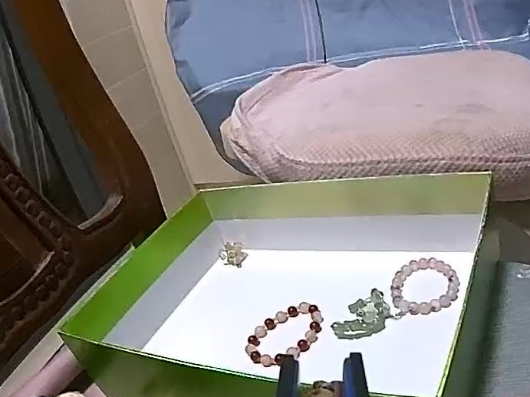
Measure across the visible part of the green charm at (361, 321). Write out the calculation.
Actual size ≈ 4.1 cm
Edge pixels: (340, 337), (386, 302)
Size in the image = √((386 - 340)² + (337 - 302)²) = 58 px
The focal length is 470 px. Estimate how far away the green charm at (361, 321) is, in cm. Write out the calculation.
Distance = focal length · actual size / size in the image = 470 · 4.1 / 58 = 33.2 cm
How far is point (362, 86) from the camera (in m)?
0.578
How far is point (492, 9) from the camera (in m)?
0.833
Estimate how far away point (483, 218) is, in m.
0.276
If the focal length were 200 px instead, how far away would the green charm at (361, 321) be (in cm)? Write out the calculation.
Distance = focal length · actual size / size in the image = 200 · 4.1 / 58 = 14.1 cm
